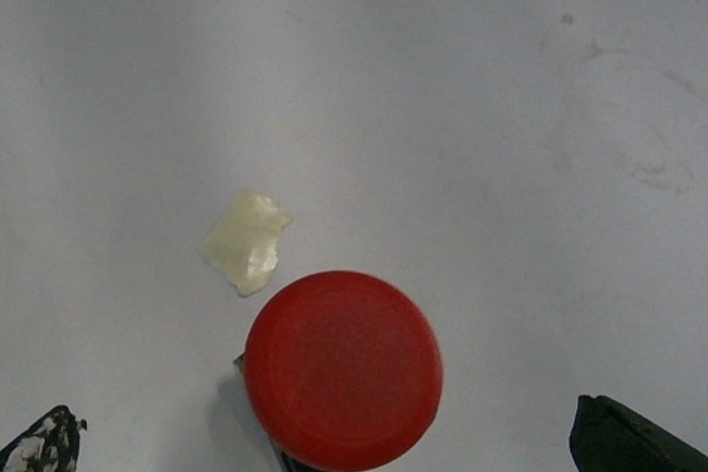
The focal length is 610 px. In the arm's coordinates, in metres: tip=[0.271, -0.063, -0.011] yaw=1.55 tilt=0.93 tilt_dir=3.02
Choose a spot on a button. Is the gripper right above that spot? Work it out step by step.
Button: pixel (343, 370)
Going straight down, the gripper lands at: (326, 434)
Error right in the picture ≈ 0.004 m
Error up in the picture ≈ 0.011 m
Picture right, in the arm's axes = (cos(yaw), sin(yaw)) = (cos(1.55), sin(1.55)) = (0.021, 1.000)
Picture up, in the arm's axes = (-sin(yaw), cos(yaw)) = (-1.000, 0.021)
Move = error right * picture right + error up * picture up = 0.004 * (0.021, 1.000) + 0.011 * (-1.000, 0.021) = (-0.011, 0.004) m
New position = tip + move = (0.271, -0.063) + (-0.011, 0.004) = (0.260, -0.059) m
Distance to move = sqrt((-0.011)^2 + 0.004^2) = 0.012 m
Lined up (within 0.02 m)? 0.012 < 0.02, so yes
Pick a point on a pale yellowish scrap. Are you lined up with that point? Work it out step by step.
Pale yellowish scrap: pixel (247, 241)
Going straight down, the gripper lands at: (326, 434)
Error right in the picture ≈ -0.008 m
Error up in the picture ≈ 0.071 m
Picture right, in the arm's axes = (cos(yaw), sin(yaw)) = (cos(1.55), sin(1.55)) = (0.021, 1.000)
Picture up, in the arm's axes = (-sin(yaw), cos(yaw)) = (-1.000, 0.021)
Move = error right * picture right + error up * picture up = -0.008 * (0.021, 1.000) + 0.071 * (-1.000, 0.021) = (-0.071, -0.007) m
New position = tip + move = (0.271, -0.063) + (-0.071, -0.007) = (0.200, -0.070) m
Distance to move = sqrt((-0.071)^2 + (-0.007)^2) = 0.071 m
Lined up (within 0.02 m)? 0.071 >= 0.02, so no
